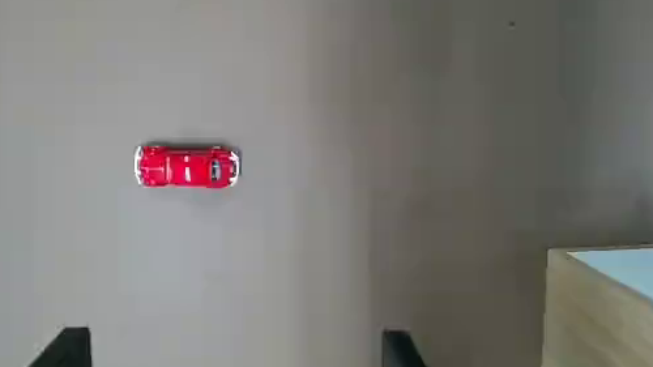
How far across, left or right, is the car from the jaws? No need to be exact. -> Probably 85 mm left.
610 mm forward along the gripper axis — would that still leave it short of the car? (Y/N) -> N
